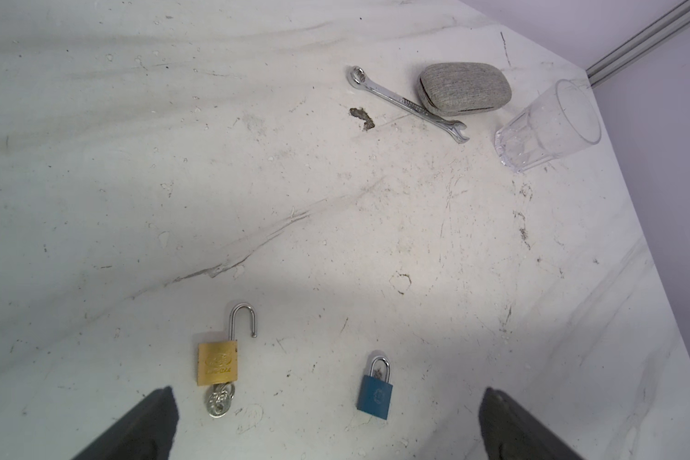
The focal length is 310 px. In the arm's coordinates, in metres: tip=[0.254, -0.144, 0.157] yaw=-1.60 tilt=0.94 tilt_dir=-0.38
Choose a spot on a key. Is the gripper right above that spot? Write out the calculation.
Key: pixel (221, 399)
Where the gripper would land: (241, 389)
Offset right in the image ~ -0.013 m
Offset up in the image ~ -0.005 m
Image right, in the arm's axes = (cos(yaw), sin(yaw)) = (cos(-1.60), sin(-1.60)) = (-0.029, -1.000)
Image up, in the arm's axes = (-sin(yaw), cos(yaw)) = (1.000, -0.029)
Move = offset right * image right + offset up * image up = -0.013 * (-0.029, -1.000) + (-0.005) * (1.000, -0.029) = (-0.005, 0.013) m
New position = tip + move = (0.254, -0.144) + (-0.005, 0.013) = (0.249, -0.131) m
Length of the move = sqrt((-0.005)**2 + 0.013**2) = 0.014 m
Lined up (within 0.02 m)? 0.014 < 0.02, so yes
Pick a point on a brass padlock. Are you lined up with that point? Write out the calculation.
Brass padlock: pixel (217, 362)
Where the gripper would land: (241, 389)
Offset right in the image ~ -0.019 m
Offset up in the image ~ 0.015 m
Image right, in the arm's axes = (cos(yaw), sin(yaw)) = (cos(-1.60), sin(-1.60)) = (-0.029, -1.000)
Image up, in the arm's axes = (-sin(yaw), cos(yaw)) = (1.000, -0.029)
Move = offset right * image right + offset up * image up = -0.019 * (-0.029, -1.000) + 0.015 * (1.000, -0.029) = (0.016, 0.019) m
New position = tip + move = (0.254, -0.144) + (0.016, 0.019) = (0.270, -0.125) m
Length of the move = sqrt(0.016**2 + 0.019**2) = 0.025 m
Lined up (within 0.02 m)? 0.025 >= 0.02, so no
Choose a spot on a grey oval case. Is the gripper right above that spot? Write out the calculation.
Grey oval case: pixel (464, 88)
Where the gripper would land: (241, 389)
Offset right in the image ~ 0.221 m
Offset up in the image ~ 0.304 m
Image right, in the arm's axes = (cos(yaw), sin(yaw)) = (cos(-1.60), sin(-1.60)) = (-0.029, -1.000)
Image up, in the arm's axes = (-sin(yaw), cos(yaw)) = (1.000, -0.029)
Move = offset right * image right + offset up * image up = 0.221 * (-0.029, -1.000) + 0.304 * (1.000, -0.029) = (0.298, -0.230) m
New position = tip + move = (0.254, -0.144) + (0.298, -0.230) = (0.552, -0.374) m
Length of the move = sqrt(0.298**2 + (-0.230)**2) = 0.376 m
Lined up (within 0.02 m)? 0.376 >= 0.02, so no
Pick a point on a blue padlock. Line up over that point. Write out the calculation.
Blue padlock: pixel (375, 393)
Where the gripper would land: (241, 389)
Offset right in the image ~ 0.100 m
Offset up in the image ~ -0.005 m
Image right, in the arm's axes = (cos(yaw), sin(yaw)) = (cos(-1.60), sin(-1.60)) = (-0.029, -1.000)
Image up, in the arm's axes = (-sin(yaw), cos(yaw)) = (1.000, -0.029)
Move = offset right * image right + offset up * image up = 0.100 * (-0.029, -1.000) + (-0.005) * (1.000, -0.029) = (-0.008, -0.100) m
New position = tip + move = (0.254, -0.144) + (-0.008, -0.100) = (0.246, -0.244) m
Length of the move = sqrt((-0.008)**2 + (-0.100)**2) = 0.100 m
Lined up before the move (within 0.02 m)? 0.100 >= 0.02, so no
